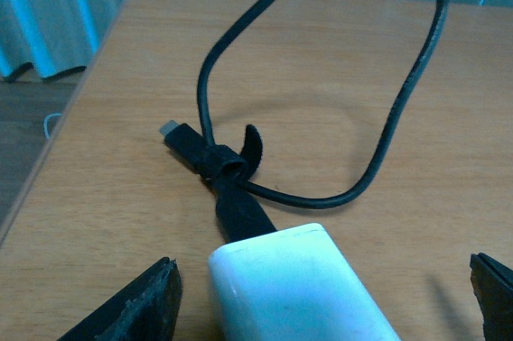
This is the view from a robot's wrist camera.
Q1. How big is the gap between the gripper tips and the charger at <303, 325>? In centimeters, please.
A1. 1.9

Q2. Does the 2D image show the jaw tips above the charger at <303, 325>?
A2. yes

